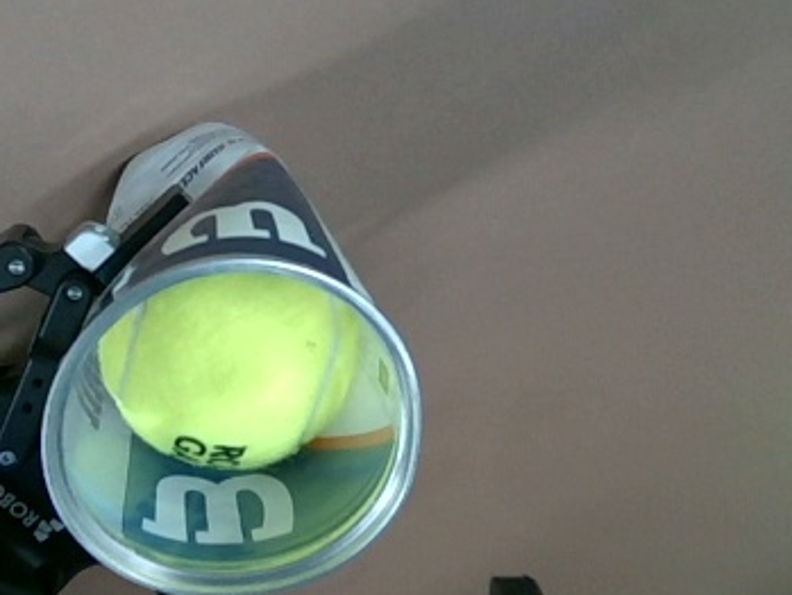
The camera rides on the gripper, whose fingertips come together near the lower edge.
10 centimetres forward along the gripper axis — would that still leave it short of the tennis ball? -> no
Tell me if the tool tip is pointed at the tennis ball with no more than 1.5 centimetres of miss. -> no
